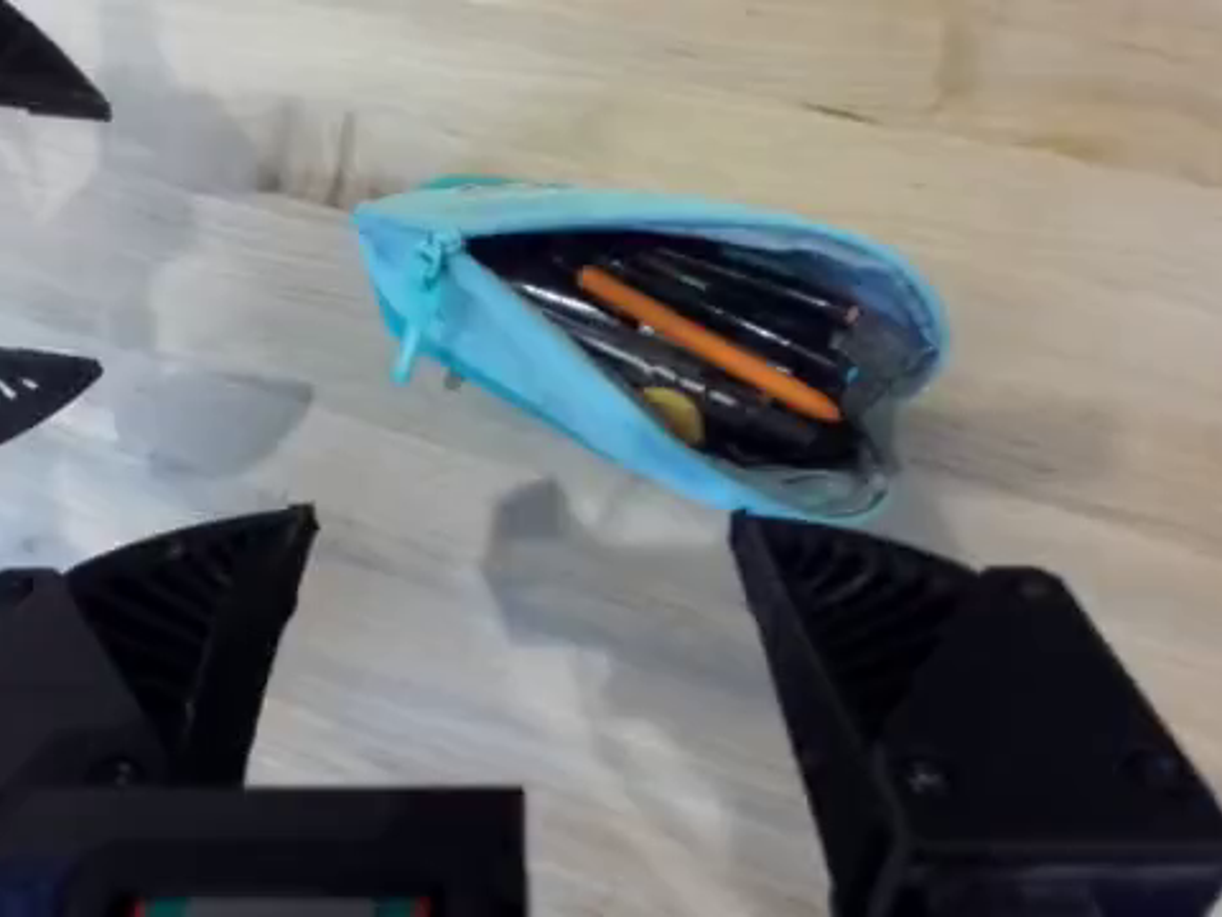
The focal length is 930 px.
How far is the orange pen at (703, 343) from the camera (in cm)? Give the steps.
Real size ~ 11.1 cm
Endpoints: (578, 275), (833, 414)
Size in pixels = sqrt((833 - 578)**2 + (414 - 275)**2) = 290 px
Depth = focal length * real size / size in pixels = 930 * 11.1 / 290 = 35.6 cm
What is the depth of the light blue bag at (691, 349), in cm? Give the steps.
Real size ~ 21.9 cm
Endpoints: (375, 289), (915, 392)
Size in pixels = sqrt((915 - 375)**2 + (392 - 289)**2) = 550 px
Depth = focal length * real size / size in pixels = 930 * 21.9 / 550 = 37.0 cm
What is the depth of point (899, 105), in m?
0.385
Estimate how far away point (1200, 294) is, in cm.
36.1
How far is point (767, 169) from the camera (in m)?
0.395
